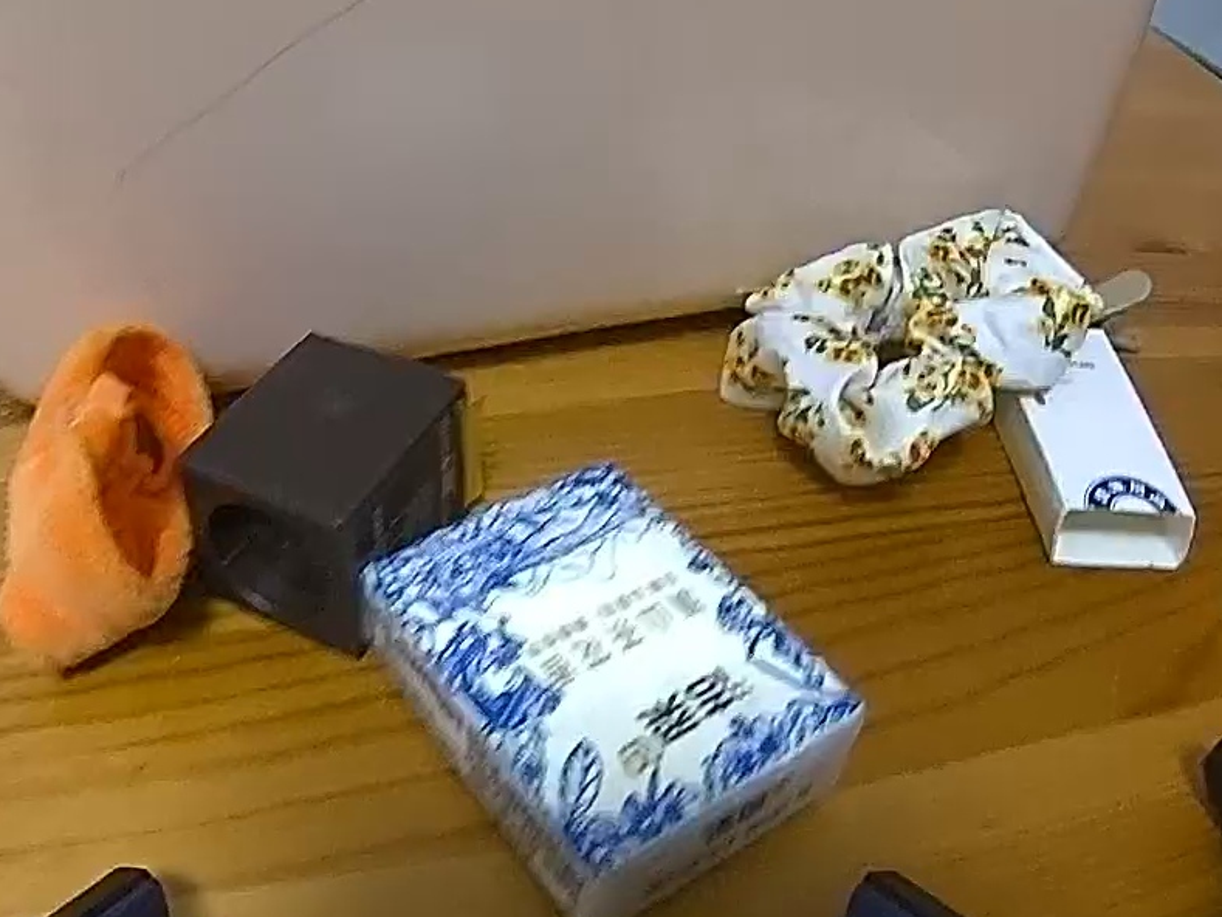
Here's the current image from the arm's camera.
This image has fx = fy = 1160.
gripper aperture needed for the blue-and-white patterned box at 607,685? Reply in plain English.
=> Roughly 4.8 centimeters.
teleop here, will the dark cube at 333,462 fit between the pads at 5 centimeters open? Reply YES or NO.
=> YES
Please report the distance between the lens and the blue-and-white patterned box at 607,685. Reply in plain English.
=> Roughly 15.6 centimeters.
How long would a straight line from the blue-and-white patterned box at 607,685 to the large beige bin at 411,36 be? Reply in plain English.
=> I'd say 10.6 centimeters.
